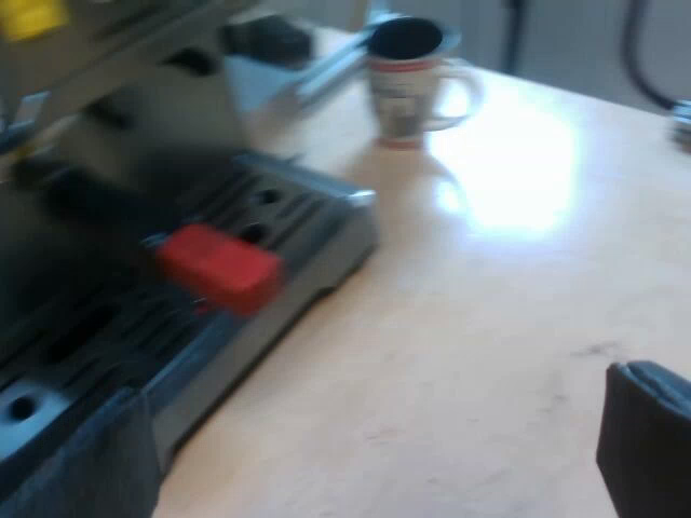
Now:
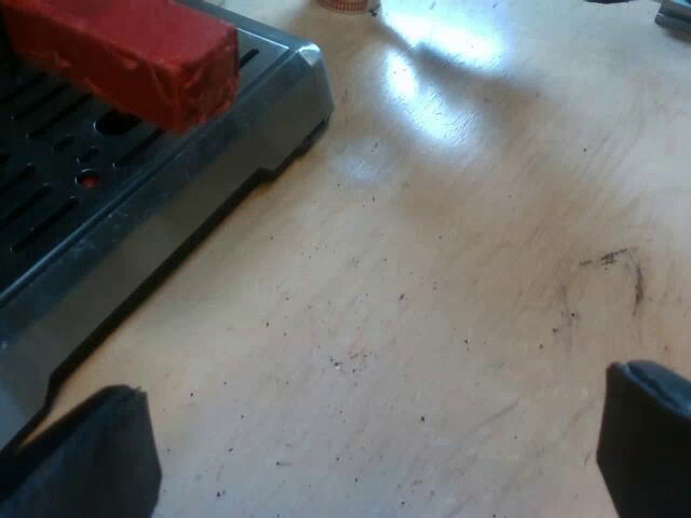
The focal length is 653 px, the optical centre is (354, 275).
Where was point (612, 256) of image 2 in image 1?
[601, 347]
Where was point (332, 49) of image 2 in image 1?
[385, 182]
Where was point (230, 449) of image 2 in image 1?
[289, 503]
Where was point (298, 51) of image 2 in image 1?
[349, 199]
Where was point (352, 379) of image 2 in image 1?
[382, 449]
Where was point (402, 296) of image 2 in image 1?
[425, 384]
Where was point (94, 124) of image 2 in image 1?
hidden
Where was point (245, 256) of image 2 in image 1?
[309, 354]
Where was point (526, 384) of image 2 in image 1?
[517, 455]
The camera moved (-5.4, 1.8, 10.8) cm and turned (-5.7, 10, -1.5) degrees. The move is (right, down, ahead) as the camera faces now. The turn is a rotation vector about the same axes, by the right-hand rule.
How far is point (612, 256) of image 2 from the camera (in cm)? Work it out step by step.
Match in image 1: (601, 347)
Lens distortion: small
Corrected for the turn = (601, 347) rotated by (5.7, -10, 1.5) degrees = (475, 284)
Parallax in x = 475 - 612 = -137 px
Pixels from centre = 475 - 354 = 121 px
Depth = (focal length * move right - pixels from centre * move ahead) / parallax = (653 * (-5.4) - 121 * 10.8) / (-137) = (-3526.2 - 1306.8) / (-137) = -4833 / (-137) = 35.3 cm
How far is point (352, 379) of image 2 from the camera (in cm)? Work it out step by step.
Match in image 1: (382, 449)
Lens distortion: small
Corrected for the turn = (382, 449) rotated by (5.7, -10, 1.5) degrees = (264, 381)
Parallax in x = 264 - 352 = -88 px
Pixels from centre = 264 - 354 = -90 px
Depth = (focal length * move right - pixels from centre * move ahead) / parallax = (653 * (-5.4) - (-90) * 10.8) / (-88) = (-3526.2 - (-972)) / (-88) = -2554.2 / (-88) = 29.0 cm
